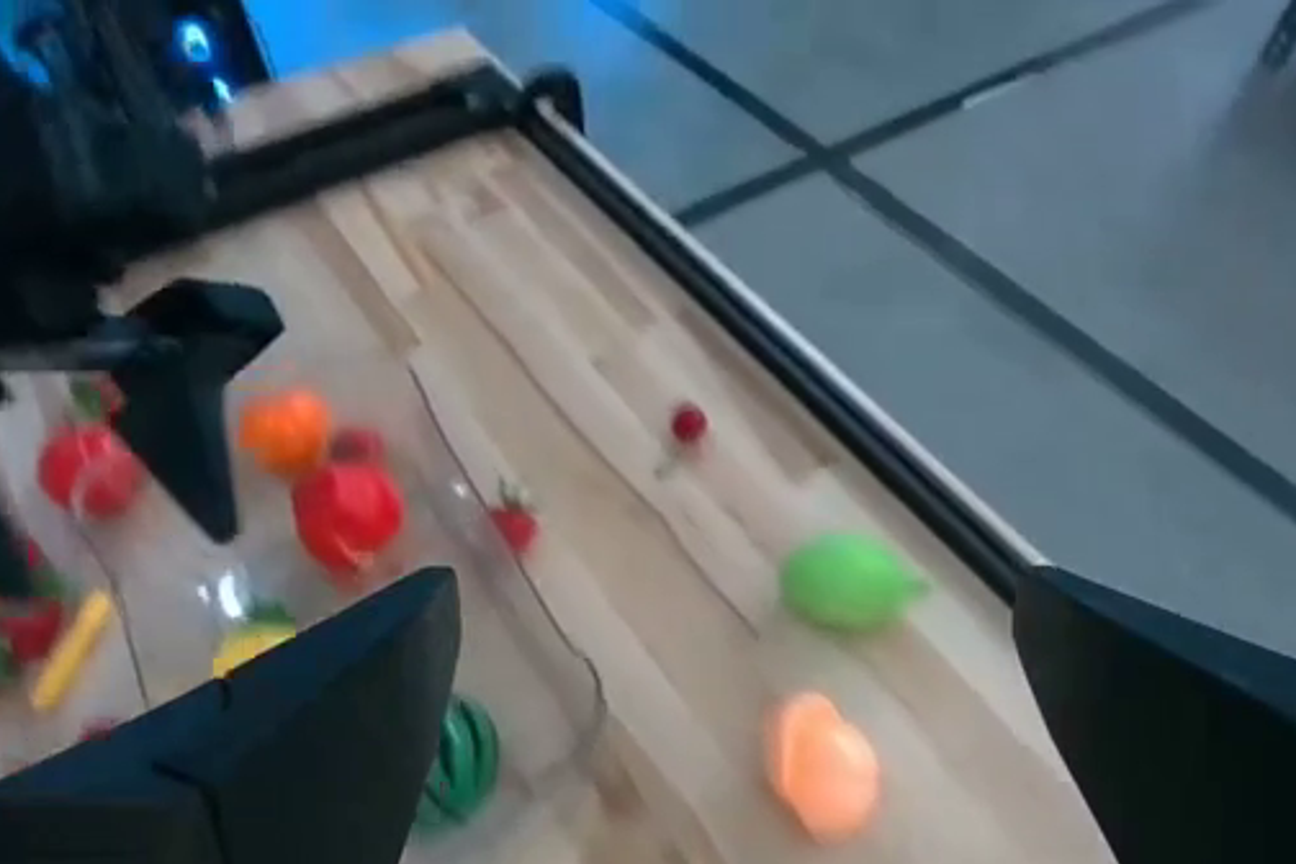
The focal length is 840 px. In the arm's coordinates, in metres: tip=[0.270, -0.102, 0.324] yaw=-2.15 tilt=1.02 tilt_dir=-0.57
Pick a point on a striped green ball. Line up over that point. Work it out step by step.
Striped green ball: pixel (461, 783)
Going straight down, the gripper lands: below the image
Gap right in the image: about -0.108 m
Gap up in the image: about 0.059 m
Image right, in the arm's axes = (cos(yaw), sin(yaw)) = (cos(-2.15), sin(-2.15)) = (-0.547, -0.837)
Image up, in the arm's axes = (-sin(yaw), cos(yaw)) = (0.837, -0.547)
Move = gap right * image right + gap up * image up = -0.108 * (-0.547, -0.837) + 0.059 * (0.837, -0.547) = (0.108, 0.058) m
Goal = tip + move = (0.270, -0.102) + (0.108, 0.058) = (0.378, -0.044) m
Distance to move = sqrt(0.108^2 + 0.058^2) = 0.123 m
Already lined up (within 0.02 m)? 0.123 >= 0.02, so no
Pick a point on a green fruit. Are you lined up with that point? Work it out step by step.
Green fruit: pixel (849, 587)
Going straight down, the gripper lands: below the image
Gap right in the image: about 0.076 m
Gap up in the image: about 0.168 m
Image right, in the arm's axes = (cos(yaw), sin(yaw)) = (cos(-2.15), sin(-2.15)) = (-0.547, -0.837)
Image up, in the arm's axes = (-sin(yaw), cos(yaw)) = (0.837, -0.547)
Move = gap right * image right + gap up * image up = 0.076 * (-0.547, -0.837) + 0.168 * (0.837, -0.547) = (0.099, -0.156) m
Goal = tip + move = (0.270, -0.102) + (0.099, -0.156) = (0.369, -0.258) m
Distance to move = sqrt(0.099^2 + (-0.156)^2) = 0.185 m
Lined up (within 0.02 m)? 0.185 >= 0.02, so no
